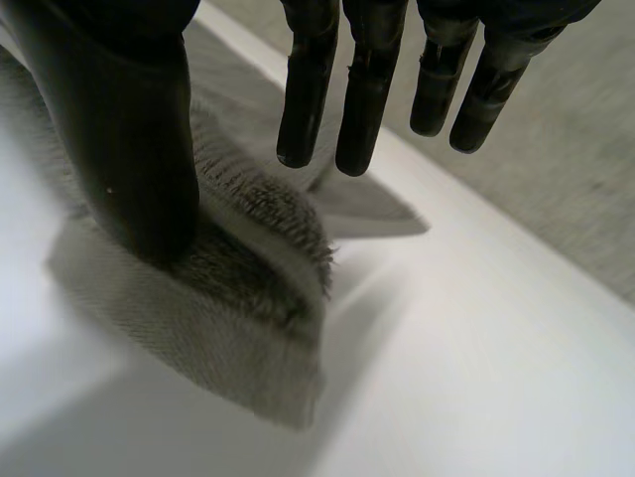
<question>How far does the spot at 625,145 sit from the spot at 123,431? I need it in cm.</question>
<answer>Around 64.8 cm</answer>
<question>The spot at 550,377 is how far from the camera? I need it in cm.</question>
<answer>Around 37.6 cm</answer>
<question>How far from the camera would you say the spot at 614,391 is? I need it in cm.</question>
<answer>Around 40.0 cm</answer>
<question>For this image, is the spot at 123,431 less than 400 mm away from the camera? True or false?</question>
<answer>True</answer>
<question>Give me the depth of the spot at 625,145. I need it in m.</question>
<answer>Around 0.521 m</answer>
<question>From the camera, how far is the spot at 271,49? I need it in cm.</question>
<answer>Around 73.0 cm</answer>
